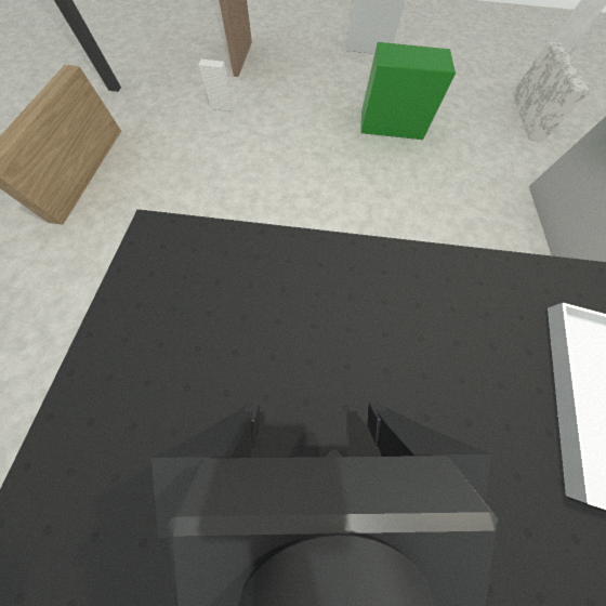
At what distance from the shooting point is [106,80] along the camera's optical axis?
182.3 centimetres

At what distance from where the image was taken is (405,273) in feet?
0.848

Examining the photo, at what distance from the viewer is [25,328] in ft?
3.813

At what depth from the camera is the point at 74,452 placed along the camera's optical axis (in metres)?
0.188

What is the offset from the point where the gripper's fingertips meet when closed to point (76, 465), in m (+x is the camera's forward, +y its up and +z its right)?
(0.036, -0.057, -0.184)

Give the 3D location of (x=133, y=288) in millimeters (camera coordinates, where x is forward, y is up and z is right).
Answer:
(243, 15, -174)

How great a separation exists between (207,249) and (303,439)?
214 mm

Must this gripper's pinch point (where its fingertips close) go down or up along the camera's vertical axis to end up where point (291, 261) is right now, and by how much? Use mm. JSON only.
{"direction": "up", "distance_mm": 116}

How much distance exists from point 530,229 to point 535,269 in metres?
1.737

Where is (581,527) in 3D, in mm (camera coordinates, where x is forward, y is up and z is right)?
(180, -170, 212)

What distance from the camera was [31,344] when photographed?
3.720 ft

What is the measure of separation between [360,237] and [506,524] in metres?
0.276

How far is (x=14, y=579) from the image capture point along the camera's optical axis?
161 millimetres

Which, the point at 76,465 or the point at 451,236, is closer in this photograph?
the point at 76,465

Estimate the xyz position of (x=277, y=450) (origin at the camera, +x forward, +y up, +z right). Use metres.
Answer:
(0.193, -0.120, -0.021)

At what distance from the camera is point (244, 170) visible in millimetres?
1604

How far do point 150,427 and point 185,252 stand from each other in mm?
171

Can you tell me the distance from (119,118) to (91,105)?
331mm

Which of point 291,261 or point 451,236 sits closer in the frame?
point 291,261

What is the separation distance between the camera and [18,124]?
3.851 ft

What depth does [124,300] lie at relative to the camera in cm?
23.8

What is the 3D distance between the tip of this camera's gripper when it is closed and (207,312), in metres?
0.147

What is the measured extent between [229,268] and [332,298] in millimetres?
114

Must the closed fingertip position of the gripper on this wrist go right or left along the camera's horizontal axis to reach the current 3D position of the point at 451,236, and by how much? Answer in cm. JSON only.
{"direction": "right", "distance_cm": 90.1}
